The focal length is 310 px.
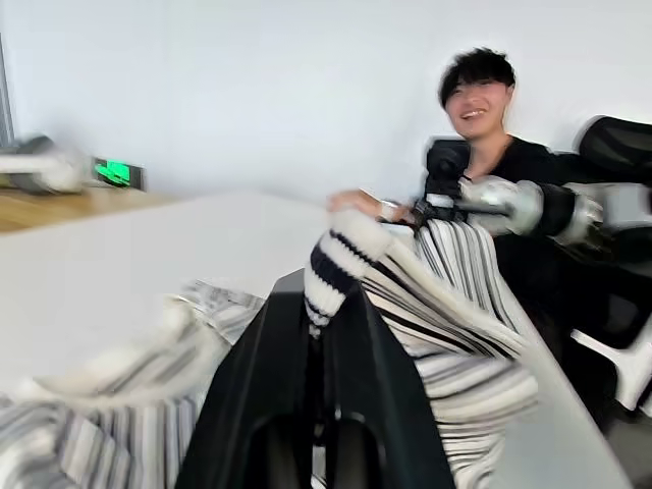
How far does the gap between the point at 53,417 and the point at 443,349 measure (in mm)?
222

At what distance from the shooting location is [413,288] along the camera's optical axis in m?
0.099

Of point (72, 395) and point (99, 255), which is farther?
point (99, 255)

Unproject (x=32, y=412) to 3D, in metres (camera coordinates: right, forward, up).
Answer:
(-0.175, 0.178, -0.088)

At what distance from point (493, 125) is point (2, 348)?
3.365 feet

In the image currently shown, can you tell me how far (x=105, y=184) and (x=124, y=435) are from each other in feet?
2.546

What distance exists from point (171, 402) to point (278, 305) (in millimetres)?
184

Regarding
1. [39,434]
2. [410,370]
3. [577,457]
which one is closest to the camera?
[410,370]

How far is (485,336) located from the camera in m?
0.114

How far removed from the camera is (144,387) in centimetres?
21.4

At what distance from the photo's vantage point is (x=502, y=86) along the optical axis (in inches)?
32.34

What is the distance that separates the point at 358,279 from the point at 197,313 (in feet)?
0.802

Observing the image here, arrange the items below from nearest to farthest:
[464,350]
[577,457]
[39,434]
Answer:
[464,350] < [39,434] < [577,457]

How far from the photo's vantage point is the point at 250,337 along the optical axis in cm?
6.3

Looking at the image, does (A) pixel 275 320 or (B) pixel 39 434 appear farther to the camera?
(B) pixel 39 434

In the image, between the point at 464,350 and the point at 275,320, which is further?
the point at 464,350

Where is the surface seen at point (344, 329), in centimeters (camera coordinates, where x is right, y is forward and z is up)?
(0.3, 6.2, -1.4)

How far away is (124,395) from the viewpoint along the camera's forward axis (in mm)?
206

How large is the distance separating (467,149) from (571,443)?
280 mm

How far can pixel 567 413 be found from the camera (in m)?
0.281

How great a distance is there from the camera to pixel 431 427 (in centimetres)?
5.5

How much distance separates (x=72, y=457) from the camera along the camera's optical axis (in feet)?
0.533

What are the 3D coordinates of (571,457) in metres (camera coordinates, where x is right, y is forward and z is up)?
(0.185, 0.235, -0.151)
